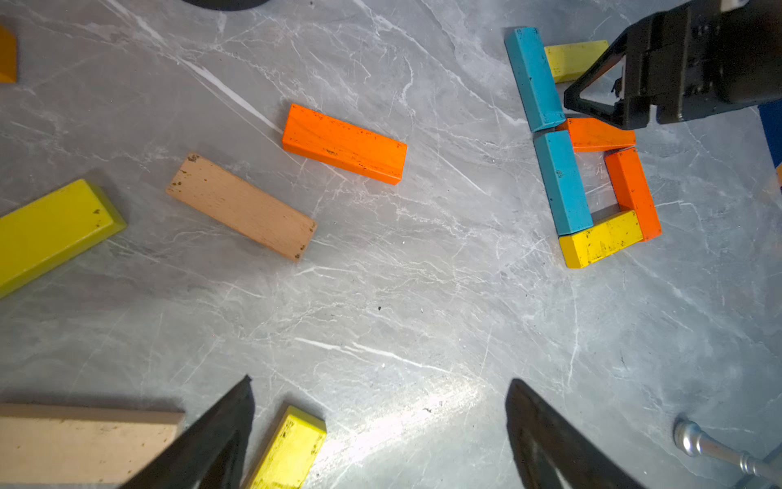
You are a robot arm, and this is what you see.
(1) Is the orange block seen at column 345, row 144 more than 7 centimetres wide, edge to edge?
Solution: no
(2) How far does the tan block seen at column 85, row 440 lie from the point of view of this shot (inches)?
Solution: 5.8 inches
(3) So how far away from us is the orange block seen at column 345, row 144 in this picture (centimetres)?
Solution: 19.7 centimetres
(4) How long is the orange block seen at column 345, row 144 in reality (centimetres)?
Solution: 8.8 centimetres
